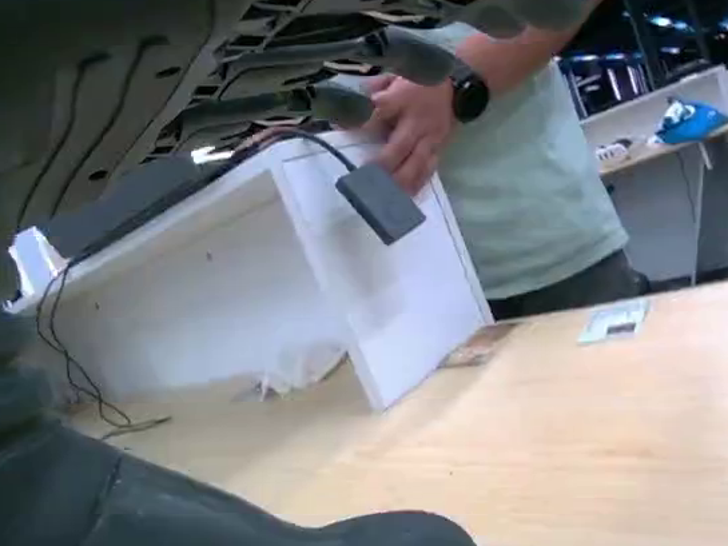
How far from point (x=362, y=139) is point (x=592, y=486) in m? Round it. -> 0.37 m.
Give me the depth of point (x=592, y=486). [m] Round it. -> 0.27 m.
how far away is point (x=688, y=119) from the camera in this shot
[m] Round it. -> 2.28 m.
Which one is more in the foreground, point (x=306, y=397) or point (x=361, y=442)? -> Point (x=361, y=442).
Where along the depth axis is point (x=362, y=139), counting from the camera in m? Round it. -> 0.54 m.
